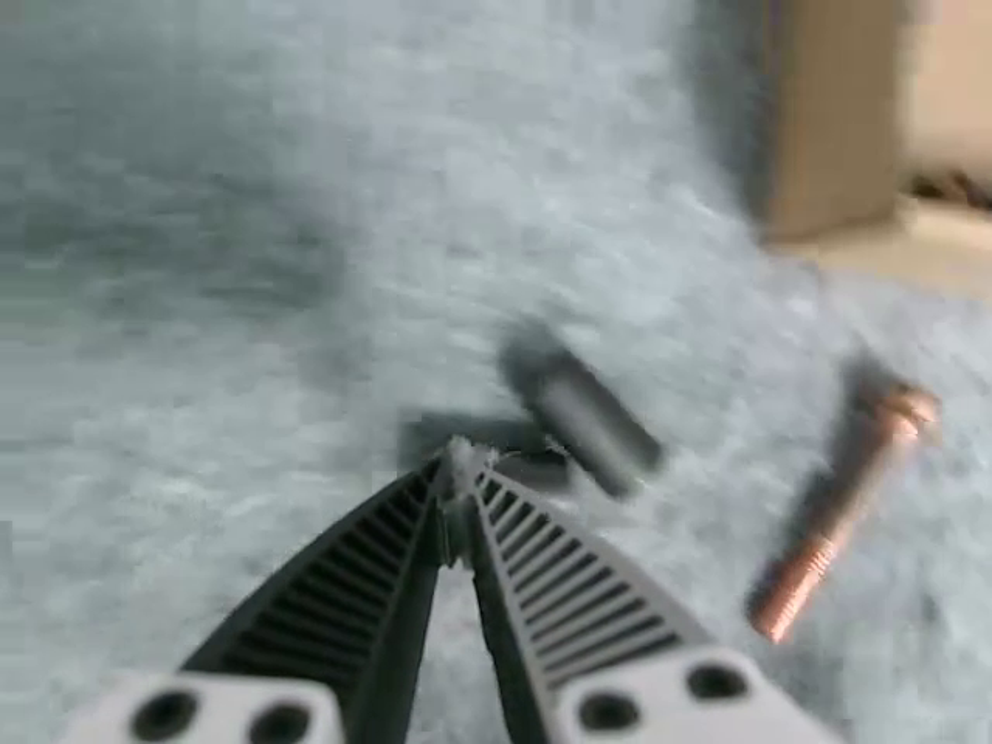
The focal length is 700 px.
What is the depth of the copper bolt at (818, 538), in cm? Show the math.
Physical size ≈ 7.4 cm
Edges: (755, 625), (925, 392)
Size in the image = √((925 - 755)² + (625 - 392)²) = 288 px
Distance from the camera = focal length × physical size / size in the image = 700 × 7.4 / 288 = 18.0 cm
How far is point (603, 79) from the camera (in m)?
0.17
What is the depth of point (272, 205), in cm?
16.1
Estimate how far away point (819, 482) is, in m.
0.18
